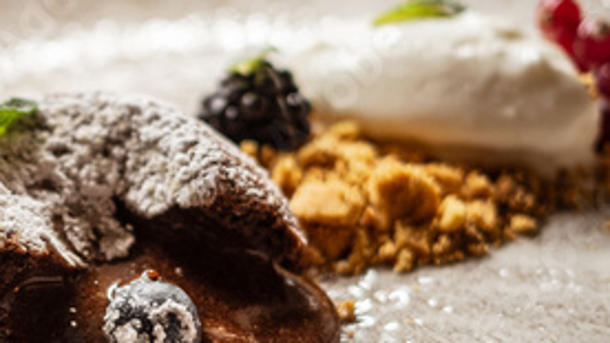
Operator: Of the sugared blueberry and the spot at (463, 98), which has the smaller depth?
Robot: The sugared blueberry, it seems.
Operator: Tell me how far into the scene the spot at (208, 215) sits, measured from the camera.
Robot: 29.7 centimetres or so.
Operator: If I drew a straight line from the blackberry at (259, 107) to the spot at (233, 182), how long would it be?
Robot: Straight line: 4.4 centimetres.
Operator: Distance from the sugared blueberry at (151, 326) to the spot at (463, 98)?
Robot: ~9.6 centimetres
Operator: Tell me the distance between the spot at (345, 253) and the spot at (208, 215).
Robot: It comes to 3.3 centimetres.
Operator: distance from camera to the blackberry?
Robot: Maybe 33.9 centimetres.
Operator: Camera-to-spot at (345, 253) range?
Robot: About 31.8 centimetres from the camera.
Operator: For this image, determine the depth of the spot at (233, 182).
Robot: Somewhere near 29.8 centimetres.
